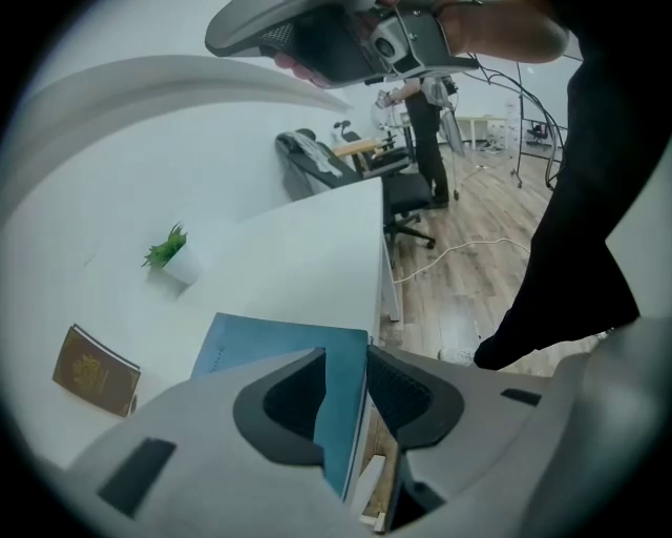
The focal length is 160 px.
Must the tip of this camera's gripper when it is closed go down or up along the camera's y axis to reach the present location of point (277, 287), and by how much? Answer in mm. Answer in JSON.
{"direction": "up", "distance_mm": 24}

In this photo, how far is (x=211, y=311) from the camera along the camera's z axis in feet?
0.884

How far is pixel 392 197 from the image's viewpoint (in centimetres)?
89.7

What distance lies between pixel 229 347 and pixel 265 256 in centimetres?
21.9

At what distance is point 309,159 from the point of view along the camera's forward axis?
865 mm

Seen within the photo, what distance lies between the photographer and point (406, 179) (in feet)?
3.258

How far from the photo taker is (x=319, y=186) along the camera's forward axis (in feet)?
4.155

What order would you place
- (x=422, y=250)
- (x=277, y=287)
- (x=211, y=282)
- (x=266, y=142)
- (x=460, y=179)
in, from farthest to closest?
(x=460, y=179)
(x=422, y=250)
(x=266, y=142)
(x=211, y=282)
(x=277, y=287)

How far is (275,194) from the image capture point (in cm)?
83.7

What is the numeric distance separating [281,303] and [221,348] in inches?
4.05

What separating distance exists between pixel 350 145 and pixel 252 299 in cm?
163.0

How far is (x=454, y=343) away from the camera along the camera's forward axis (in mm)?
677

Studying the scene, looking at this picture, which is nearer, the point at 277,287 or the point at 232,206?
the point at 277,287

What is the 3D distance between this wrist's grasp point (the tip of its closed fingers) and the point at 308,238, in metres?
0.245

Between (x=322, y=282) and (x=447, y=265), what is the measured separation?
3.505 feet

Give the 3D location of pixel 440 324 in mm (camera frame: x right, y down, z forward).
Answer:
(551, 301, 765)

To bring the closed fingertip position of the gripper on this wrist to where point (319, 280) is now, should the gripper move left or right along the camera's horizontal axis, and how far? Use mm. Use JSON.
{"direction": "left", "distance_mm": 38}

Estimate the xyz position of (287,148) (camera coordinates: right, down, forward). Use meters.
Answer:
(-0.338, -0.772, 0.841)

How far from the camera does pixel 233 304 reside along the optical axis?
0.262 meters

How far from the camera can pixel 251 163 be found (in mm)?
666

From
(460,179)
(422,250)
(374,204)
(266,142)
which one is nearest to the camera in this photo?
(374,204)

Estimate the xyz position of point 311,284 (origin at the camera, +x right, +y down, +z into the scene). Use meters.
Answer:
(-0.043, 0.022, 0.231)

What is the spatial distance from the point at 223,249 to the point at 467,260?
54.13 inches

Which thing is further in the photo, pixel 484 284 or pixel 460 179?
pixel 460 179

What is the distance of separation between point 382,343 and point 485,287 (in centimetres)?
73.0

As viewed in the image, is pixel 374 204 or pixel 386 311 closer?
pixel 374 204

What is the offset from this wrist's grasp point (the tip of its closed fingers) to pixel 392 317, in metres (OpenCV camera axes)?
(0.285, 0.220, 0.742)
